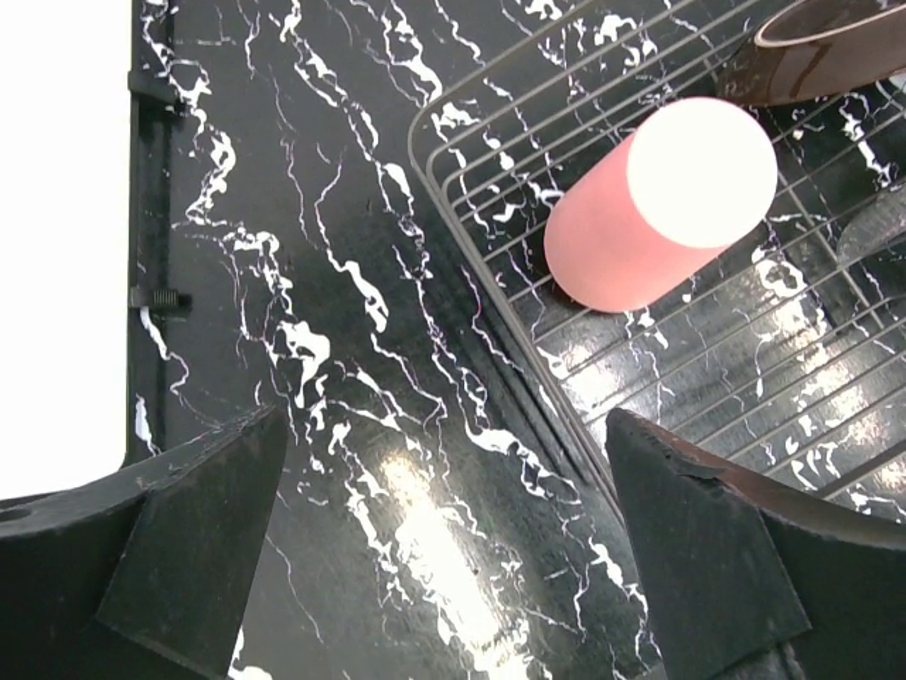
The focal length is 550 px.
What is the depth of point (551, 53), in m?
0.382
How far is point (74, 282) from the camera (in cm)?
33.1
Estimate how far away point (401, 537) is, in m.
0.361
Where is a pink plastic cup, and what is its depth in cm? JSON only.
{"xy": [687, 184], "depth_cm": 21.7}
